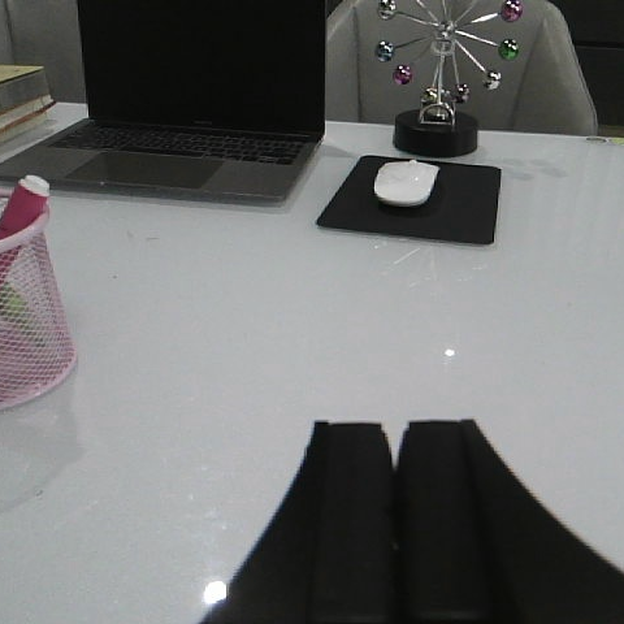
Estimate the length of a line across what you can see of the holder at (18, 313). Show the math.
Actual size ≈ 12.7 cm
Opposite edges: (24, 177), (24, 402)
Size in the image = 402 - 177 = 225 px
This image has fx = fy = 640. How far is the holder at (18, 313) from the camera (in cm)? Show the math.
Depth = focal length · actual size / size in the image = 640 · 12.7 / 225 = 36.1 cm
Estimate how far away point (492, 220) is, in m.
0.611
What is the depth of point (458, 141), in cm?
77.0
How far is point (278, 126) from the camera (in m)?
0.800
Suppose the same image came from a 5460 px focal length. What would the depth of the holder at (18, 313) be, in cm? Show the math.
Depth = focal length · actual size / size in the image = 5460 · 12.7 / 225 = 308.2 cm
